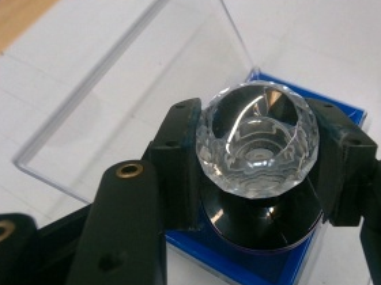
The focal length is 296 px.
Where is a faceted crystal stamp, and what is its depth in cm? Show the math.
Pixel: (257, 139)
Edges: (257, 81), (257, 199)
Size in the image = 199 − 81 = 118 px
Actual size ≈ 4.2 cm
Distance = focal length × actual size ÷ size in the image = 296 × 4.2 ÷ 118 = 10.5 cm
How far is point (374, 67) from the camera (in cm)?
23.2
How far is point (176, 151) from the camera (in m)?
0.080
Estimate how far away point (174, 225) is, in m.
0.088
